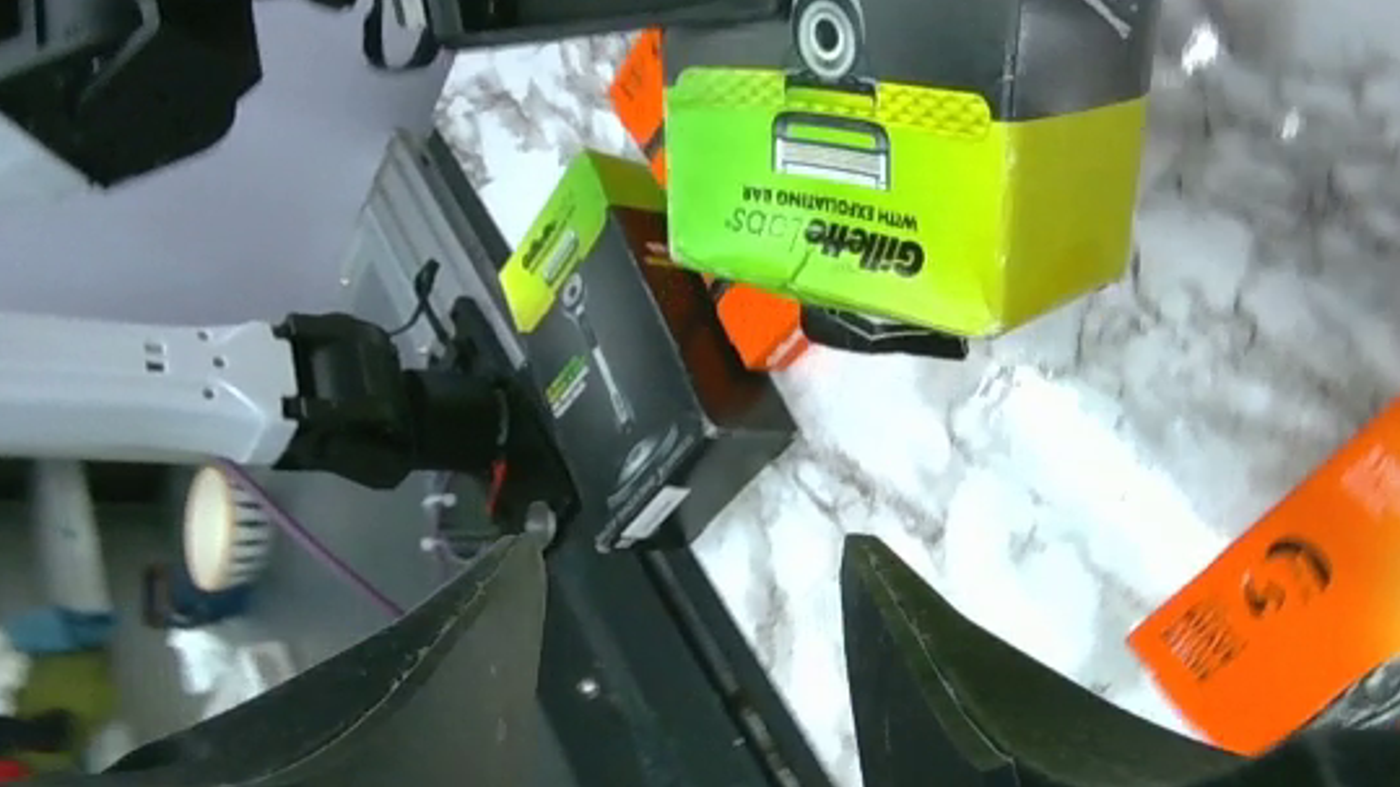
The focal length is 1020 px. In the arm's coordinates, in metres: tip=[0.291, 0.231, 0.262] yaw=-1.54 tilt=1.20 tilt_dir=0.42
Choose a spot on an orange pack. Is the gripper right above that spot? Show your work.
Orange pack: pixel (1390, 598)
Going straight down, the gripper lands at: (1237, 571)
Offset right in the image ≈ 0.040 m
Offset up in the image ≈ -0.009 m
Image right, in the arm's axes = (cos(yaw), sin(yaw)) = (cos(-1.54), sin(-1.54)) = (0.031, -1.000)
Image up, in the arm's axes = (-sin(yaw), cos(yaw)) = (1.000, 0.031)
Move = offset right × image right + offset up × image up = 0.040 × (0.031, -1.000) + (-0.009) × (1.000, 0.031) = (-0.008, -0.040) m
New position = tip + move = (0.291, 0.231) + (-0.008, -0.040) = (0.283, 0.191) m
Distance to move = √((-0.008)² + (-0.040)²) = 0.041 m
Lined up (within 0.02 m)? 0.041 ≥ 0.02, so no
